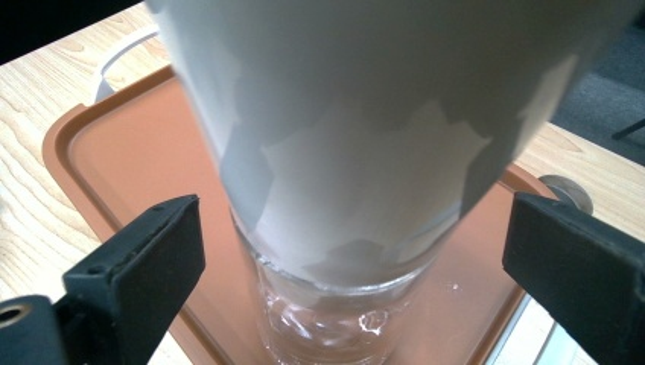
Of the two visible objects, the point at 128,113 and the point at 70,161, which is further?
the point at 128,113

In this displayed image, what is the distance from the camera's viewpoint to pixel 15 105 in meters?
0.333

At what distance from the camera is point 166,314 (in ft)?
0.237

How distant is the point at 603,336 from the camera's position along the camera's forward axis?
64 millimetres

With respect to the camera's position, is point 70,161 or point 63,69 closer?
point 70,161

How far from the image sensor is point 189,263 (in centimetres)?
8.2

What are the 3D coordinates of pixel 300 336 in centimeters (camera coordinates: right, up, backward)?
(-0.9, -6.3, -13.6)

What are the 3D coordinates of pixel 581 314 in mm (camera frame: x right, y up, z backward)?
(54, -27, -68)

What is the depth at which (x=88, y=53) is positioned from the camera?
1.243 feet

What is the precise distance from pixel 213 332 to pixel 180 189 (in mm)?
79

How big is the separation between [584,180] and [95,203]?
0.378 m

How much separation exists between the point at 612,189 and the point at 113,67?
515 mm

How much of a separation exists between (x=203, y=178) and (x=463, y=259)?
145 mm

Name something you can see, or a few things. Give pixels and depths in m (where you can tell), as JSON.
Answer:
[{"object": "glass", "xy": [358, 198]}, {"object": "orange lid", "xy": [143, 160], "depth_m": 0.192}]

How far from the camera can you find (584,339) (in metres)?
0.068

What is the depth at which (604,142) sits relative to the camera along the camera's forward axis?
1091mm

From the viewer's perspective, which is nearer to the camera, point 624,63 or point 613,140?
point 613,140

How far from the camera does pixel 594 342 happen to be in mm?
66
